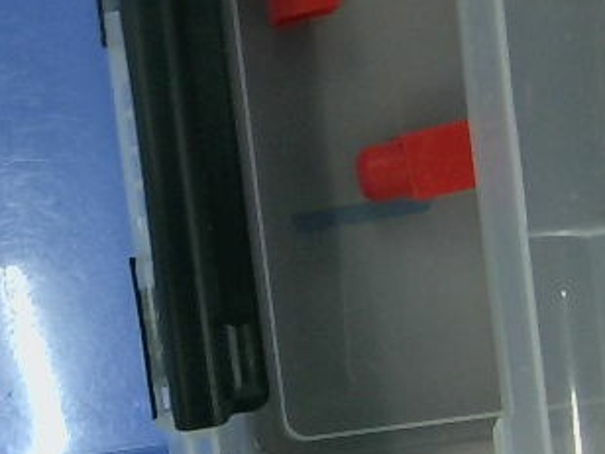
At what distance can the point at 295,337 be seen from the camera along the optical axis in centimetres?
45.9

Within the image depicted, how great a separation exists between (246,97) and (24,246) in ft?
0.436

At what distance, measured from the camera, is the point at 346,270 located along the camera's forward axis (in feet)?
1.508

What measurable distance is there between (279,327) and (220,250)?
0.587 ft

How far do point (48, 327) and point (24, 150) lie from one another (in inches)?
3.52

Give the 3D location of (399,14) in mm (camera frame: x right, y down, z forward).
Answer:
(47, -103, 452)

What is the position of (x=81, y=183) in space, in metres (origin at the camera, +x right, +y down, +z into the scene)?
(-0.109, -0.021, 0.441)

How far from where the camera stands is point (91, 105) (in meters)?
0.439

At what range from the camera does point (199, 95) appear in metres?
0.280

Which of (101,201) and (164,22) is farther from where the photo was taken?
(101,201)

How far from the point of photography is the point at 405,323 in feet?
1.527

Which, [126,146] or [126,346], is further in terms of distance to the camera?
[126,346]

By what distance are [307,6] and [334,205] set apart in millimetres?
100

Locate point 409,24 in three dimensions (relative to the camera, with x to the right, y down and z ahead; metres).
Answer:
(0.051, -0.099, 0.453)

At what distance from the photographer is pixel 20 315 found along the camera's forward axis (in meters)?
0.444

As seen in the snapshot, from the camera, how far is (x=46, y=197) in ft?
1.444

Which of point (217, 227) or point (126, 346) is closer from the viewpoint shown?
point (217, 227)

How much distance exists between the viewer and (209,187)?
282mm

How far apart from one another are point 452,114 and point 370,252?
79 millimetres

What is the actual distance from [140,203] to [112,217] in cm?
16.7

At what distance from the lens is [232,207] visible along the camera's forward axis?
287 mm
